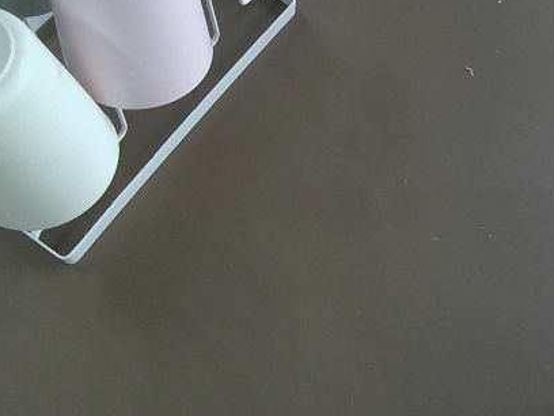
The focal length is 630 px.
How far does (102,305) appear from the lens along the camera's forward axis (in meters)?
0.380

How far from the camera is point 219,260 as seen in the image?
1.275ft

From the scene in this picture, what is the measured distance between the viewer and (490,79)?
427mm

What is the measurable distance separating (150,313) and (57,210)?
105 millimetres

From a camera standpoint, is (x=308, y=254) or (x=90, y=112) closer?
(x=90, y=112)

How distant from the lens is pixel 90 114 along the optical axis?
0.956ft

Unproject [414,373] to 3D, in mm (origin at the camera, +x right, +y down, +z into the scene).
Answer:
(81, 97, 369)

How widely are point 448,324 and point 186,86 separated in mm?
206

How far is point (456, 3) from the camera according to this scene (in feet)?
1.461

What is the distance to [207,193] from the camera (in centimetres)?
40.2

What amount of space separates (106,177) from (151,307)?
0.103m

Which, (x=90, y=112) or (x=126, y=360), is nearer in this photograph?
(x=90, y=112)

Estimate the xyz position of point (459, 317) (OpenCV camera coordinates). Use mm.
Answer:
(111, 66, 378)

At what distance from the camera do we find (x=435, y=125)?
0.416 metres

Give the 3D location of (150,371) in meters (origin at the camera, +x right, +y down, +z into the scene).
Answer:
(-0.072, 0.093, 0.369)

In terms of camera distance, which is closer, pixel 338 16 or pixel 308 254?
pixel 308 254

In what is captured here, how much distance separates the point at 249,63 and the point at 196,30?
0.389ft

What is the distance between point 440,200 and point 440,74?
0.303 feet

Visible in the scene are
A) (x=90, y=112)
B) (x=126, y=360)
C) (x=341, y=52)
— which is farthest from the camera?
(x=341, y=52)

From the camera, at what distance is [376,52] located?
43.3 cm

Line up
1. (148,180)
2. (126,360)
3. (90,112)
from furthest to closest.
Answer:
(148,180)
(126,360)
(90,112)

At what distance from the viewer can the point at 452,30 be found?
438mm
